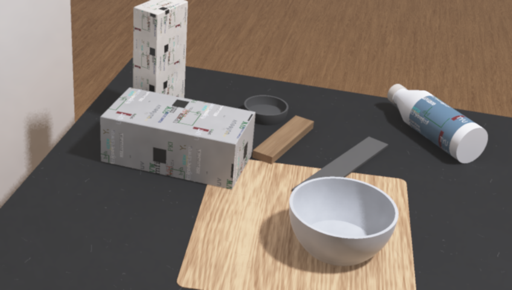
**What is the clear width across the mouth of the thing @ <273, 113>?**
~2.4 inches

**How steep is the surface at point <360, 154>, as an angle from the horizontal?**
~0°

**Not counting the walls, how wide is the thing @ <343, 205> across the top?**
~4.6 inches

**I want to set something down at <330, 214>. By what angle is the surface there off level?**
~55°

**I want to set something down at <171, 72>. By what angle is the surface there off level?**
~90°

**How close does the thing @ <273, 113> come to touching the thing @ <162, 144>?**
~3.6 inches

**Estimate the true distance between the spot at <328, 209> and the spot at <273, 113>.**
~10.8 inches

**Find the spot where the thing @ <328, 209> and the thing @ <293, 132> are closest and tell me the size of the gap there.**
~5.1 inches

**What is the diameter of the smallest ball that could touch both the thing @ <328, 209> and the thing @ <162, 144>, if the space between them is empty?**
~4.0 inches

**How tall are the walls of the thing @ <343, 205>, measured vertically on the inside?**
~1.9 inches

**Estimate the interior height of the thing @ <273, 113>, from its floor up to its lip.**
~0.5 inches

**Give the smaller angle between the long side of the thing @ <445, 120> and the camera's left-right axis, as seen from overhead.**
~61°

